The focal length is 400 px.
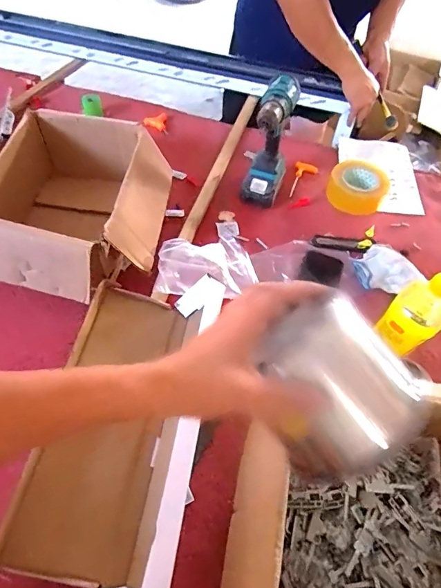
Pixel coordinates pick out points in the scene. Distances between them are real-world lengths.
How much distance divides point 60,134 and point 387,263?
0.710 metres

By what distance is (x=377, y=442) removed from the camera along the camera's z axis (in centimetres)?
27.3

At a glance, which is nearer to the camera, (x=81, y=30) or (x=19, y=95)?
(x=19, y=95)

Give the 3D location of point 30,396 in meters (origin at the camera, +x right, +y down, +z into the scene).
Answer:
(-0.130, 0.070, 0.275)

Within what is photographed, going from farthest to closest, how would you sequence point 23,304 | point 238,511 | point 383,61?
point 383,61 → point 23,304 → point 238,511

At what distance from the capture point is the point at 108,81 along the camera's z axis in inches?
101.10

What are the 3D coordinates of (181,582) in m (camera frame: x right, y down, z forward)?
(-0.049, 0.365, 0.507)

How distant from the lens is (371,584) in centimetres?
45.5

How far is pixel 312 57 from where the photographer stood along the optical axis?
103.5 centimetres

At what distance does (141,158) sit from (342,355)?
59.1 cm

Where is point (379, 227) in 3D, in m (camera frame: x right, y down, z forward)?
(0.348, -0.146, 0.875)

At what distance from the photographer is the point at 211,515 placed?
0.548 m

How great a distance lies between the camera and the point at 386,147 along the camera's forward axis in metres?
1.040

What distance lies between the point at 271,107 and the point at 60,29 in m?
0.920

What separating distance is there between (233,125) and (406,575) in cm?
95.7

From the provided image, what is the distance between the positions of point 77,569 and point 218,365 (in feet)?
1.254

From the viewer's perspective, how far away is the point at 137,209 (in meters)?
0.703

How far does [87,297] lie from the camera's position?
2.164 feet

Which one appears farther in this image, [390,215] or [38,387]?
[390,215]

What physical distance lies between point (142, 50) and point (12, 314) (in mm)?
865

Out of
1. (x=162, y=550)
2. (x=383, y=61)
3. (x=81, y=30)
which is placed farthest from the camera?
(x=81, y=30)

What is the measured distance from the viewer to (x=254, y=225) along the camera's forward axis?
2.903 feet

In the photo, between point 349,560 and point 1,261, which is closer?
point 349,560
